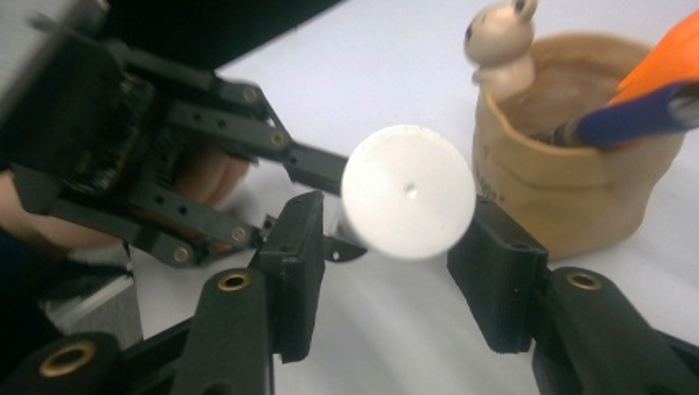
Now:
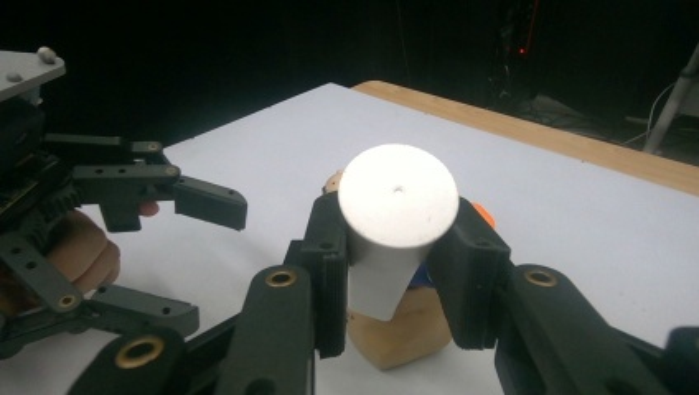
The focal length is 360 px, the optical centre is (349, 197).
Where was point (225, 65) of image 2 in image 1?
out of view
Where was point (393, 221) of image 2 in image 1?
moved
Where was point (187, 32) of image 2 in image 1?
out of view
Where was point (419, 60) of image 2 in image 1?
out of view
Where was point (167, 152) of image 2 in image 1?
[272, 46]
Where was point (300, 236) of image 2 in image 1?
[421, 119]
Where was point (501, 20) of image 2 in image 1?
out of view
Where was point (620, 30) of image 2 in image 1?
out of view
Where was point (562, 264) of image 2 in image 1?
out of view
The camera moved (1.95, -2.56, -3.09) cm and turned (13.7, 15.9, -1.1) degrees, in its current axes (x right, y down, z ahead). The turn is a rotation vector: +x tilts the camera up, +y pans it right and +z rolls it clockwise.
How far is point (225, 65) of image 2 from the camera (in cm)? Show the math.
Match in image 1: out of view, so can't triangulate
Estimated depth ≈ 107.4 cm
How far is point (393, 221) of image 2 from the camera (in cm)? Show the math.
Match in image 1: it moved, so can't triangulate
Estimated depth ≈ 7.8 cm
